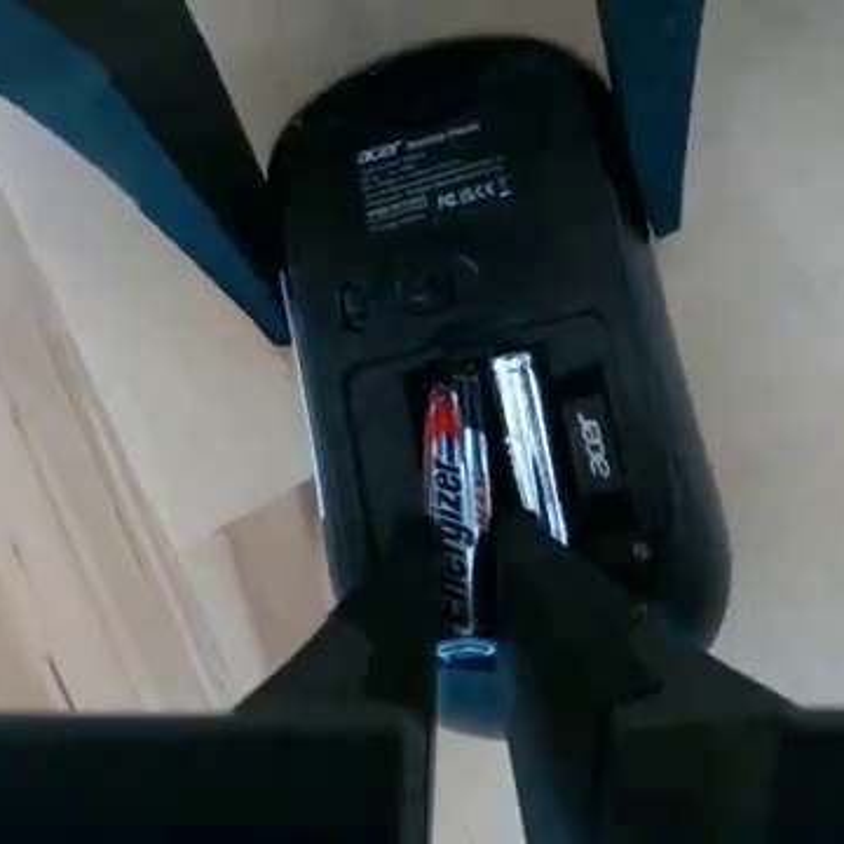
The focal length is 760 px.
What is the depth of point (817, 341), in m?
0.128
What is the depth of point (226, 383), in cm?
15.7
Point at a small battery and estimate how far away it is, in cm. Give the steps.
Pixel: (458, 470)
Edge pixels: (452, 374), (466, 662)
Apparent size = √((466 − 452)² + (662 − 374)²) = 288 px
Real size ≈ 4.1 cm
Distance = focal length × real size ÷ apparent size = 760 × 4.1 ÷ 288 = 10.8 cm
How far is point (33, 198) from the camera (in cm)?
16.9
